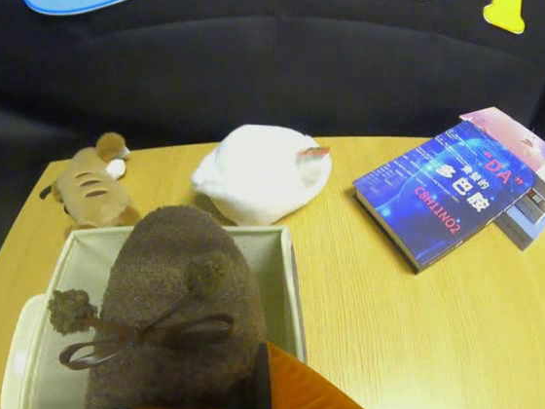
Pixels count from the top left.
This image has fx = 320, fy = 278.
More than 0.3m between the camera and the spot at pixel (424, 96)?
A) Yes
B) No
A
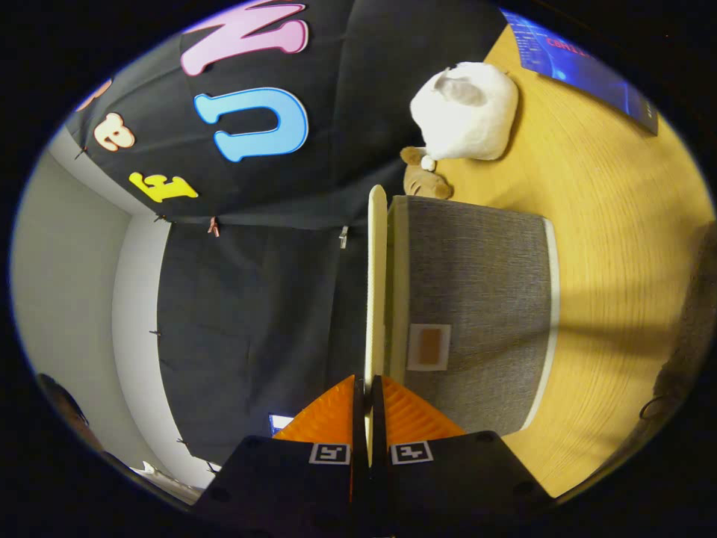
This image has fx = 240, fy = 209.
More than 0.7m between the camera and the small brown plush at (425, 179)?
A) No
B) Yes
A
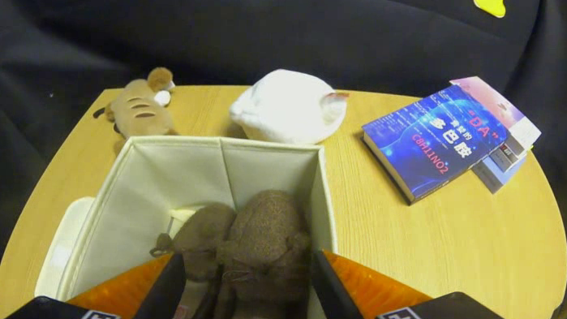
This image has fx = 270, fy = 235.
More than 0.6m between the camera and the plush toy at (137, 106)?
A) No
B) Yes
A
